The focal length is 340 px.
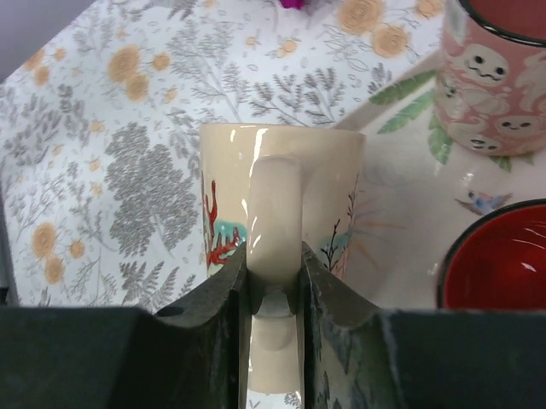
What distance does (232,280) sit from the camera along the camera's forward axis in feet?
0.323

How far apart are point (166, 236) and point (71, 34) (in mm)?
319

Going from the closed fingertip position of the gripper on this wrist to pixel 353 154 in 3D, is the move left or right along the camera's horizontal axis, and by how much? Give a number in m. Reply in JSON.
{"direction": "right", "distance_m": 0.038}

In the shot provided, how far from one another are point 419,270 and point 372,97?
13.4 centimetres

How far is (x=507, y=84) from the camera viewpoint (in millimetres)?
147

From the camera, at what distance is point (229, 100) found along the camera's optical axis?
319 mm

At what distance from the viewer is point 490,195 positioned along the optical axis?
0.727 ft

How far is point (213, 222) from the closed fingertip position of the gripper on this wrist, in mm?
36

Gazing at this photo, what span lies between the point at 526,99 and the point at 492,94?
0.014m

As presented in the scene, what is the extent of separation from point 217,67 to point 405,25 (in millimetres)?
175

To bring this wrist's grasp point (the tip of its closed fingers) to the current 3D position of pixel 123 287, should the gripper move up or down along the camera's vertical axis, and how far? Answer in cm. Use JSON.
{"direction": "down", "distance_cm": 5.9}

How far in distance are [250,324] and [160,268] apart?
8.22 inches

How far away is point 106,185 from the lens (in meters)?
0.358

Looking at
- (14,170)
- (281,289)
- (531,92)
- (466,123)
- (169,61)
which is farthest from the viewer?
(14,170)

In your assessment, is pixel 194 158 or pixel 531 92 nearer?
pixel 531 92

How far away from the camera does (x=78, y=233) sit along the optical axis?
360mm

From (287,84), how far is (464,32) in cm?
17.5

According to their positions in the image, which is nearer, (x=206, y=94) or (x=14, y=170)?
(x=206, y=94)

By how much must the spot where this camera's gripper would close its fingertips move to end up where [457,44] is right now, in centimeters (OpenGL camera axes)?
(8.6, 9.5, -0.4)

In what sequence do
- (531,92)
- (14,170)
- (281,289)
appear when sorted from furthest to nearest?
(14,170)
(531,92)
(281,289)

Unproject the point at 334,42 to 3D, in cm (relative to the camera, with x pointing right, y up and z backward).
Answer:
(5.1, 14.5, -29.0)

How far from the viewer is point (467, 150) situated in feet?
0.762

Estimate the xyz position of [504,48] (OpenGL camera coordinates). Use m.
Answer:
(0.090, 0.063, -0.131)

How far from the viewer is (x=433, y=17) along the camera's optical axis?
0.862ft

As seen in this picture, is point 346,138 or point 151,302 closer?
point 346,138

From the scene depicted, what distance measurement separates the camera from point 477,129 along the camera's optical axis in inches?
7.65

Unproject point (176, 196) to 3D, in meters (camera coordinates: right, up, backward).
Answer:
(-0.096, 0.011, -0.322)
